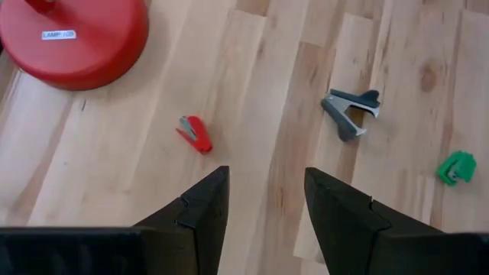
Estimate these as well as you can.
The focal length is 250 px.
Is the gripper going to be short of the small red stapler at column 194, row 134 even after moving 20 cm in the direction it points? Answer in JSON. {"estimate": false}
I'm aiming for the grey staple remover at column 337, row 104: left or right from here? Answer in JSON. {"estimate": "right"}
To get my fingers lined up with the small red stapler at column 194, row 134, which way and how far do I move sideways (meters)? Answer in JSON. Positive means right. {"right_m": -0.06}
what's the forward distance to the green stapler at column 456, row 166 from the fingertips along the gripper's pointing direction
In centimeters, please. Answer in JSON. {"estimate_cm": 13}
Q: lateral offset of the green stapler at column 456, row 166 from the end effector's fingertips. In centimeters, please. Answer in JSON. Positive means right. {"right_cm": 20}
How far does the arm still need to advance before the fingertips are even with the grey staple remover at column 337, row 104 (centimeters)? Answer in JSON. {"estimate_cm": 16}
